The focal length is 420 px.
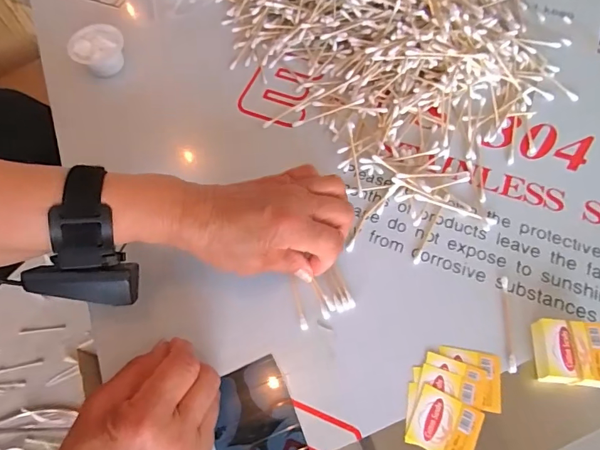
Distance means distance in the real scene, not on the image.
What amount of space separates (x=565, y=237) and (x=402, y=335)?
0.163 meters

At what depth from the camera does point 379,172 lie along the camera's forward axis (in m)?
0.379

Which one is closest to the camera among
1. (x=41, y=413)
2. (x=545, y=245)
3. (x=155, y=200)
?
(x=155, y=200)

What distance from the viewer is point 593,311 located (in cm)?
32.6

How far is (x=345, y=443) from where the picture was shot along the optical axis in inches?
11.55

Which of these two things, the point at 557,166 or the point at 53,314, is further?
the point at 53,314

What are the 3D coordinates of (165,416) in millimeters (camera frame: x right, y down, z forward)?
(-77, 109, 242)

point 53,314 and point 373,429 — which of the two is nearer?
point 373,429

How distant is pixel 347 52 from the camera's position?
0.429 m

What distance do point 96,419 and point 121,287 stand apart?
0.279ft

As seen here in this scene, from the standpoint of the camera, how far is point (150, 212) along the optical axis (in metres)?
0.278

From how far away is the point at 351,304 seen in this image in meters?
0.333

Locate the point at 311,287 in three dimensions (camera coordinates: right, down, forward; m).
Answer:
(0.009, 0.049, 0.335)

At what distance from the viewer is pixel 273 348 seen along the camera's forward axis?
0.320 m

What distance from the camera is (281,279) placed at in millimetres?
336

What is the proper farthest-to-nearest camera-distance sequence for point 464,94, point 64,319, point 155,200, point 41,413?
point 64,319 > point 41,413 > point 464,94 > point 155,200

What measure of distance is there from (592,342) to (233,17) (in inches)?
17.84

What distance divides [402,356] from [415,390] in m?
0.025

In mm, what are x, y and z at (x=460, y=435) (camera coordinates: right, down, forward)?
(110, 145, 291)

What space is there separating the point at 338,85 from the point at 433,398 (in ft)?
0.957

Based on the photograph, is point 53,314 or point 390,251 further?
point 53,314

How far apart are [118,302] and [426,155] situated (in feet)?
0.922

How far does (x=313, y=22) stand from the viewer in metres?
0.429
